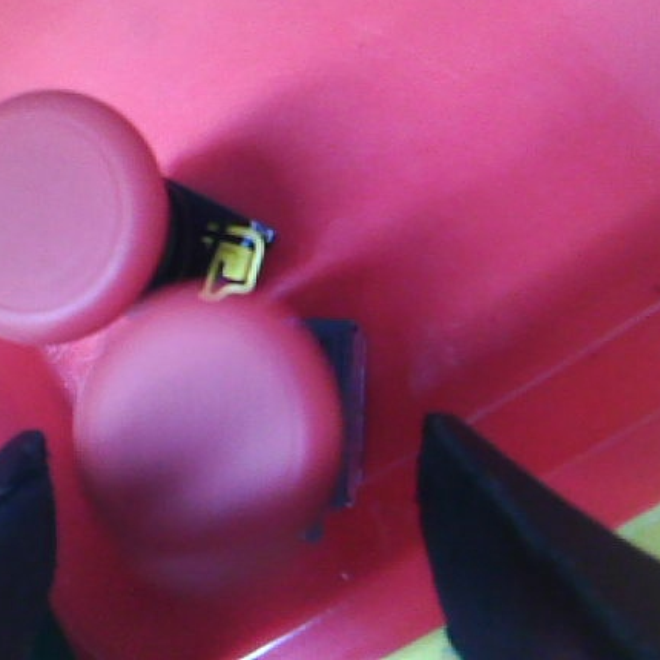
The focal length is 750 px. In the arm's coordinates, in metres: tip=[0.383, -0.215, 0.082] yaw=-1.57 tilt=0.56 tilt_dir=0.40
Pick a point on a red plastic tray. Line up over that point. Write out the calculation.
Red plastic tray: at (468, 115)
Going straight down, the gripper lands at: (246, 481)
Error right in the picture: about 0.040 m
Error up in the picture: about 0.074 m
Picture right, in the arm's axes = (cos(yaw), sin(yaw)) = (cos(-1.57), sin(-1.57)) = (0.001, -1.000)
Picture up, in the arm's axes = (-sin(yaw), cos(yaw)) = (1.000, 0.001)
Move = error right * picture right + error up * picture up = 0.040 * (0.001, -1.000) + 0.074 * (1.000, 0.001) = (0.074, -0.040) m
Goal = tip + move = (0.383, -0.215) + (0.074, -0.040) = (0.457, -0.255) m
Distance to move = sqrt(0.074^2 + (-0.040)^2) = 0.084 m
Already lined up (within 0.02 m)? 0.084 >= 0.02, so no
